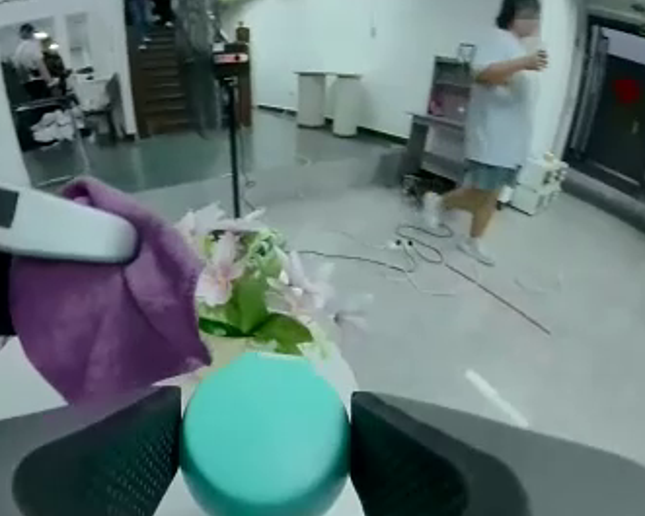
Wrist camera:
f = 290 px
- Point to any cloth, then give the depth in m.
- (115, 296), 0.12 m
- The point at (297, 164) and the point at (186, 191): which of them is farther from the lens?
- the point at (297, 164)
